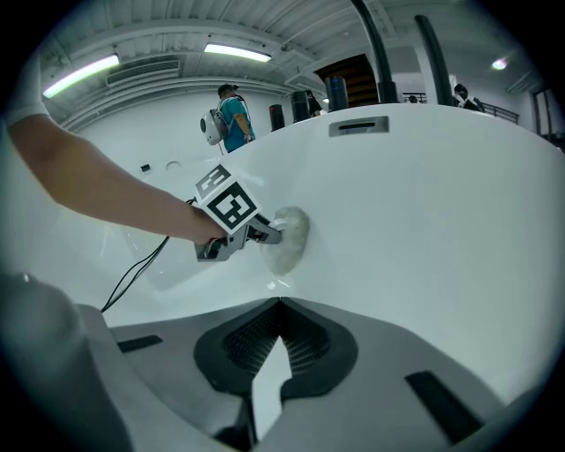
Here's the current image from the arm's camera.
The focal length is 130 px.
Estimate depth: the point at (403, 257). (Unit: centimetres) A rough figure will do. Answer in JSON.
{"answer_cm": 17}

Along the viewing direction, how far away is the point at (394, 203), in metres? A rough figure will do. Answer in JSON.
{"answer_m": 0.17}

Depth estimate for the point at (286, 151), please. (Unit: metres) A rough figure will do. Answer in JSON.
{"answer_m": 0.30}

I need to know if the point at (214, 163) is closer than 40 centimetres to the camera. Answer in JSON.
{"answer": false}

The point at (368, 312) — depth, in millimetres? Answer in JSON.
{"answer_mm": 218}

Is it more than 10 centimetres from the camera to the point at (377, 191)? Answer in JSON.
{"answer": true}

